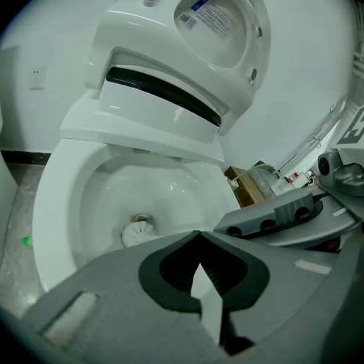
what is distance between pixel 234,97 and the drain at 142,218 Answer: Straight line: 0.470 metres.
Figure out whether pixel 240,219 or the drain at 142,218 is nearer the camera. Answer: The closer one is pixel 240,219.
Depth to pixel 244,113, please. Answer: Its depth is about 0.500 metres.
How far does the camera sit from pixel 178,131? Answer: Estimated at 0.233 metres.
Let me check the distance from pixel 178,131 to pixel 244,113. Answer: They're about 0.544 metres apart.
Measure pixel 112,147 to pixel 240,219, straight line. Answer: Close to 0.240 metres.
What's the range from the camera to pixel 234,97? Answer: About 0.210 metres from the camera.
